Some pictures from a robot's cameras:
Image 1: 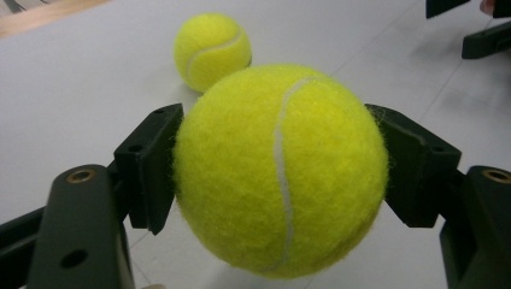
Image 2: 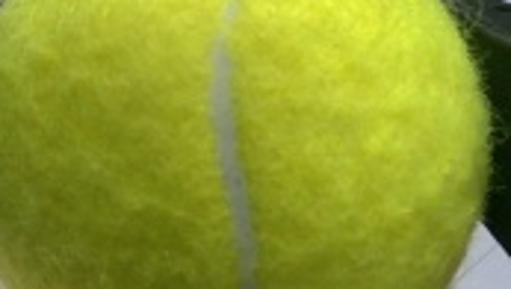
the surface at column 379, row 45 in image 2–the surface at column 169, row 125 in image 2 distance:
1 inch.
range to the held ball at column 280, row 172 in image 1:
3 inches.
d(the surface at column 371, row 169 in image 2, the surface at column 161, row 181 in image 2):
1 inch.
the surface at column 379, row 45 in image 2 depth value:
3 inches.
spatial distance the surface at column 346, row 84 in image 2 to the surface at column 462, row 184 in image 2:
1 inch.
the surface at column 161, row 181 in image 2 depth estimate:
3 inches.
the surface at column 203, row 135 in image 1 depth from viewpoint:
3 inches.
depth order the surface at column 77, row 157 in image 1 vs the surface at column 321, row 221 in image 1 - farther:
The surface at column 77, row 157 in image 1.
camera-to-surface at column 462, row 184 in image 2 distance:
3 inches.
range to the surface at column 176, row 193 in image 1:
4 inches.
